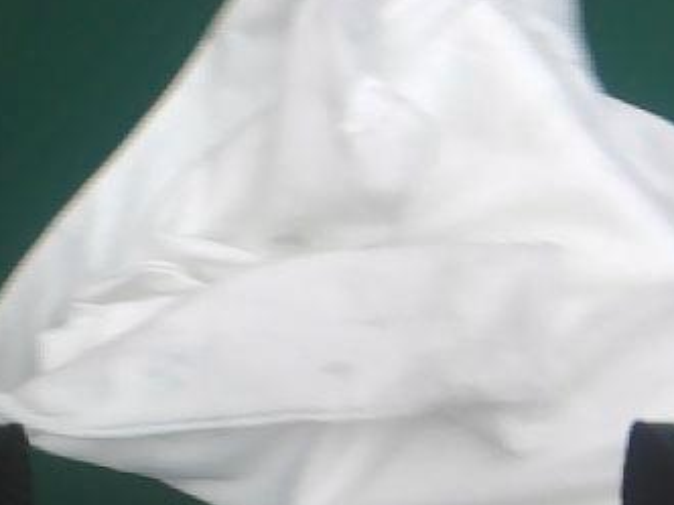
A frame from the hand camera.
Please tell me the depth of the spot at (262,17) as seen from the camera.

around 14.4 inches

Tell me how far into the scene the T-shirt at (433,339) sits, measured from the camera.

around 11.2 inches

Need depth of the spot at (654,353) from the camera.

around 10.3 inches

What's the camera's distance to the spot at (214,175)?

around 13.8 inches

Please compute the straight-line distance between the T-shirt at (433,339) and the spot at (262,17).

around 5.9 inches

